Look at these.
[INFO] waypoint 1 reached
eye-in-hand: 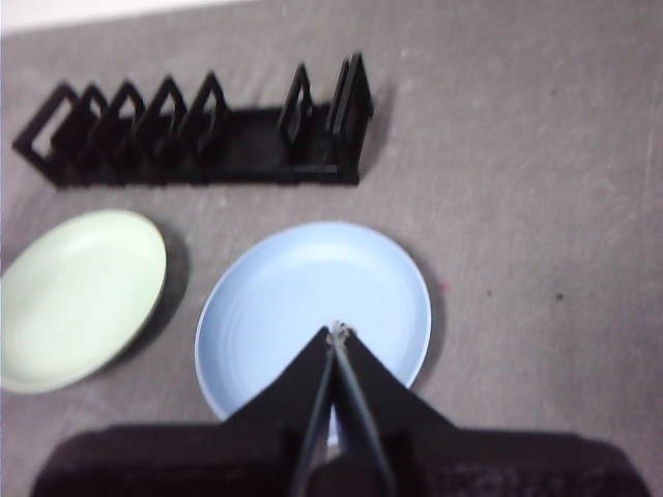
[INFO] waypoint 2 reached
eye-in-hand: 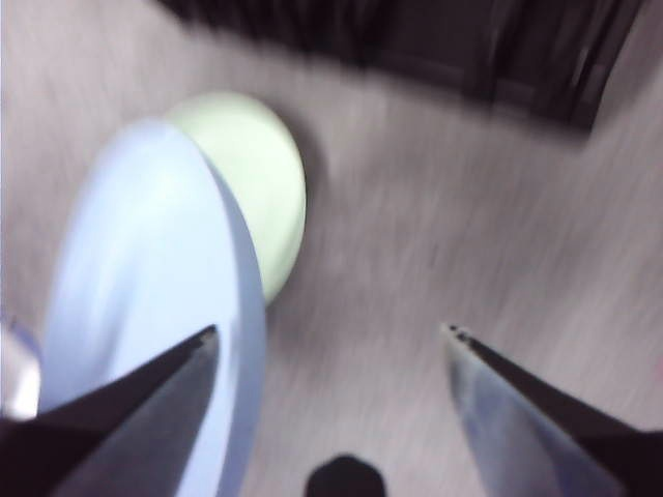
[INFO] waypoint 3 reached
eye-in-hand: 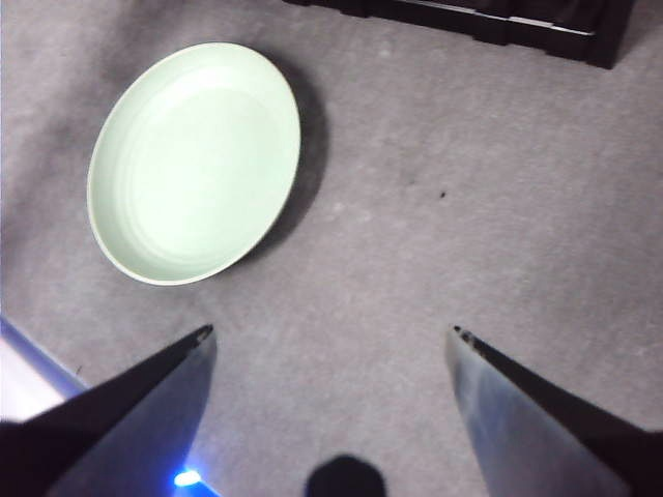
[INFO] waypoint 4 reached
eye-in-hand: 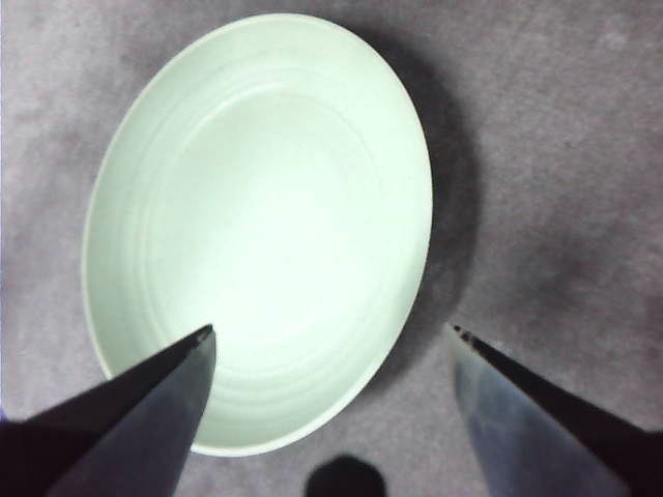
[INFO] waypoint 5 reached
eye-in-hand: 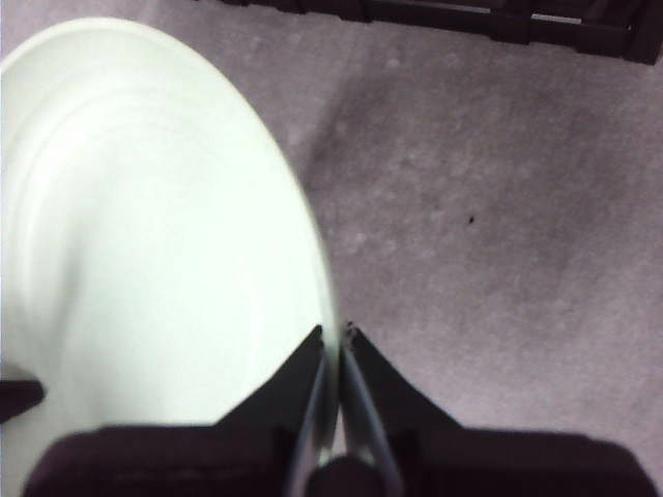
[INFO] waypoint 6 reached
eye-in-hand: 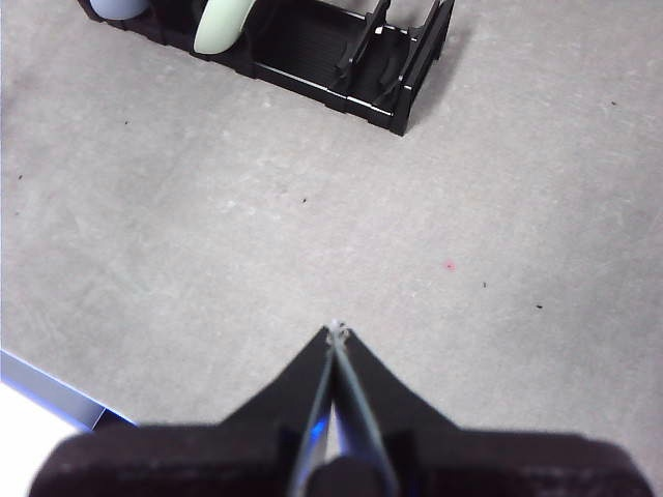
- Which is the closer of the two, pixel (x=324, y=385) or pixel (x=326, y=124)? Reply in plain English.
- Pixel (x=324, y=385).
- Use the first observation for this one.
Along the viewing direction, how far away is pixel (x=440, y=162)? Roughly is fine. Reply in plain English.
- Roughly 475 millimeters.
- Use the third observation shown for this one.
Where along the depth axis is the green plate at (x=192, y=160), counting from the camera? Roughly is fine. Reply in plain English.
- Close to 395 millimeters.
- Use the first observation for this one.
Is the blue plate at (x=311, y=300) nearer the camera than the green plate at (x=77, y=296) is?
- Yep.
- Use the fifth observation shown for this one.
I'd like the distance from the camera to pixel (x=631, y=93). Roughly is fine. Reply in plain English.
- Roughly 259 millimeters from the viewpoint.
